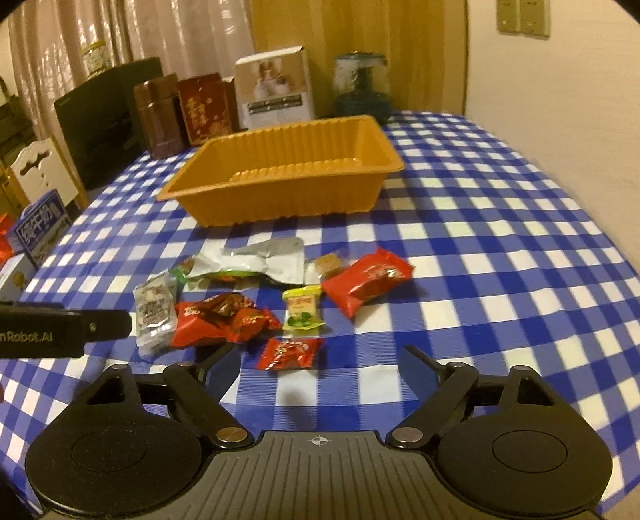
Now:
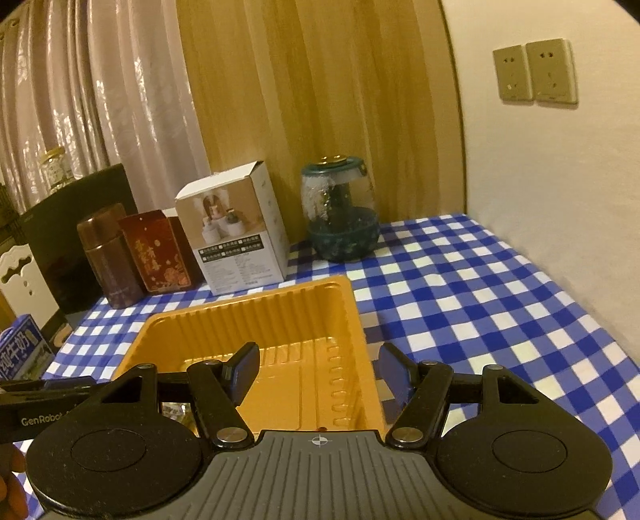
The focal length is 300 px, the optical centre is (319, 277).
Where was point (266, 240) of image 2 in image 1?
[306, 99]
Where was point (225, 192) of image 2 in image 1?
[278, 60]
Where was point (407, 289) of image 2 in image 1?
[412, 143]
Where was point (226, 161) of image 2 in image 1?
[272, 46]
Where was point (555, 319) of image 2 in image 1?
[524, 176]
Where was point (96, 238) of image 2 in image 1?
[150, 98]
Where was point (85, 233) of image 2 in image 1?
[140, 94]
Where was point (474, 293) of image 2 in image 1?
[463, 152]
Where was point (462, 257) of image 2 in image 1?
[456, 135]
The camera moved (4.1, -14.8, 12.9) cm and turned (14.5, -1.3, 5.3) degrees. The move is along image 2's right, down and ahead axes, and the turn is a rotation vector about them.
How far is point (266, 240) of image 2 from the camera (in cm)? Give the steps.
In image 1: (306, 99)
Lens distortion: too large to triangulate
Depth by eye ≈ 45.3 cm
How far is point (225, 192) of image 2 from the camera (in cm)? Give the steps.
In image 1: (278, 60)
Lens distortion: too large to triangulate
Depth by eye ≈ 41.0 cm
